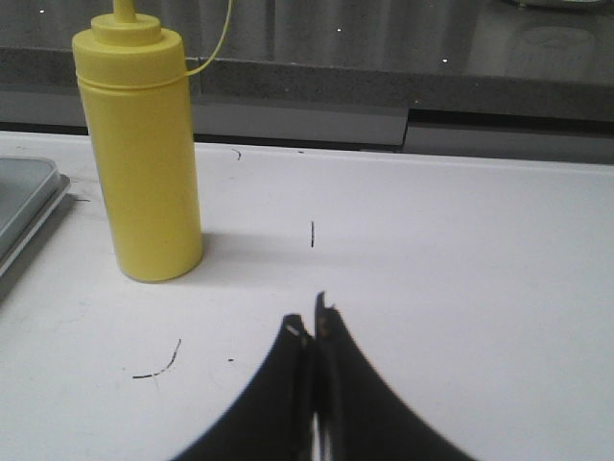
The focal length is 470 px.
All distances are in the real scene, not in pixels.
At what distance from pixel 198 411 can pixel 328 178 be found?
0.284 meters

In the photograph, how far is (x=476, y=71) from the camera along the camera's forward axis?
1.638ft

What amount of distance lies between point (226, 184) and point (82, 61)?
0.711 feet

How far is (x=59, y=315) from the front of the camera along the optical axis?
313mm

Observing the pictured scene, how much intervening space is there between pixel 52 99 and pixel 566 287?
0.533 meters

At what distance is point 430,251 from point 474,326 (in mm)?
84

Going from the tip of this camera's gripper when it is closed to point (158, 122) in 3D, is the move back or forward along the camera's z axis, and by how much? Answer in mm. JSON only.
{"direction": "forward", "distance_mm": 153}

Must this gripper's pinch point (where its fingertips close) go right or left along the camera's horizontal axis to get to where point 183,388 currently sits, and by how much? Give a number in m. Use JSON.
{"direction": "left", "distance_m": 0.072}

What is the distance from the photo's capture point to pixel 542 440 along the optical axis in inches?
10.21

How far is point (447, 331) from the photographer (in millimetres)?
322

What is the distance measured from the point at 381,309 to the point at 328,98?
0.257 meters

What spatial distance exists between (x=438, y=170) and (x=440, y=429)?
315 mm

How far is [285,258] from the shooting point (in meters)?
0.377

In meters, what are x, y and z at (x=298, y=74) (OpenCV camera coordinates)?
(-0.005, -0.150, 0.489)

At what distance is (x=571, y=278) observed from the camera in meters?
0.377

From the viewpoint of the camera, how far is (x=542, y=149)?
1.810 ft

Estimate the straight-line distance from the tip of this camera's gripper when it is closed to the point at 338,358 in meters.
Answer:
0.029

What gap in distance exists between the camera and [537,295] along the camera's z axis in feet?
1.173

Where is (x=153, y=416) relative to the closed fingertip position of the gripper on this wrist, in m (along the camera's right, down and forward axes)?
(-0.084, 0.074, 0.141)

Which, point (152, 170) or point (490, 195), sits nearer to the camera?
point (152, 170)

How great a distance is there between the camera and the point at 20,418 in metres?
0.252

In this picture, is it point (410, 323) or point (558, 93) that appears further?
point (558, 93)

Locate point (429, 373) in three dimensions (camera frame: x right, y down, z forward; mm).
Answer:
(77, 94, 292)

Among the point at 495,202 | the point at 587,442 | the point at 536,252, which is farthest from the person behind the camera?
the point at 495,202

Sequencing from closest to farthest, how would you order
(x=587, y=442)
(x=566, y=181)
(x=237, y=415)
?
(x=237, y=415)
(x=587, y=442)
(x=566, y=181)

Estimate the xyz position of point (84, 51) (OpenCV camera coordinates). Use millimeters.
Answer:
(-118, -90, 256)
